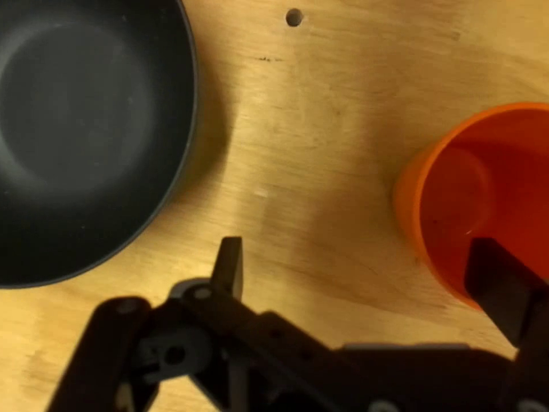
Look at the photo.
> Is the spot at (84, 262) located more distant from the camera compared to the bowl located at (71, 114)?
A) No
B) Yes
A
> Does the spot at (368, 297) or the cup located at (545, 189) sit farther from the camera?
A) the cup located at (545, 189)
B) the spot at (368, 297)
B
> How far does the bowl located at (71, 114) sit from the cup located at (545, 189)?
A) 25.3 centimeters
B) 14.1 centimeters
A
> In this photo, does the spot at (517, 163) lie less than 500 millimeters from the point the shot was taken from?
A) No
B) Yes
B
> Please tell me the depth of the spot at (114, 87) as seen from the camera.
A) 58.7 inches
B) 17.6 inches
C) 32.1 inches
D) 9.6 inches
D
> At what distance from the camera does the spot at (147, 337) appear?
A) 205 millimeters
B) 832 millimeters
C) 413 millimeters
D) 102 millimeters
D
